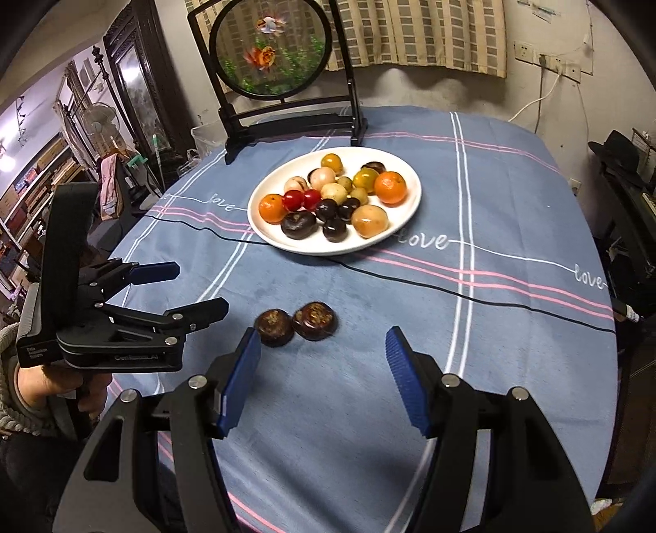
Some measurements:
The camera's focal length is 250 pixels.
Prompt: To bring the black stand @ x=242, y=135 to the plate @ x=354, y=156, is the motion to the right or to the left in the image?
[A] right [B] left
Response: [A] right

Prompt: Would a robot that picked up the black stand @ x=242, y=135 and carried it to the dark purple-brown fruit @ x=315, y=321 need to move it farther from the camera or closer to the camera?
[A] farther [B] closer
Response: [B] closer

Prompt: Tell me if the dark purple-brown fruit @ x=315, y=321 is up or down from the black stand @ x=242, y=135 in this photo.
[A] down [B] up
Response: [A] down

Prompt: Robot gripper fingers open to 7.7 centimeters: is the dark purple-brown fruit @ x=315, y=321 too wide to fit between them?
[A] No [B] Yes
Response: [A] No

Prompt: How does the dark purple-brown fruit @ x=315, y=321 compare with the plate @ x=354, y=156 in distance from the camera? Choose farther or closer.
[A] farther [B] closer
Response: [B] closer

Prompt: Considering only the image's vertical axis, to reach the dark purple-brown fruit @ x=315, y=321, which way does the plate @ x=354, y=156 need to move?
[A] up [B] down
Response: [B] down

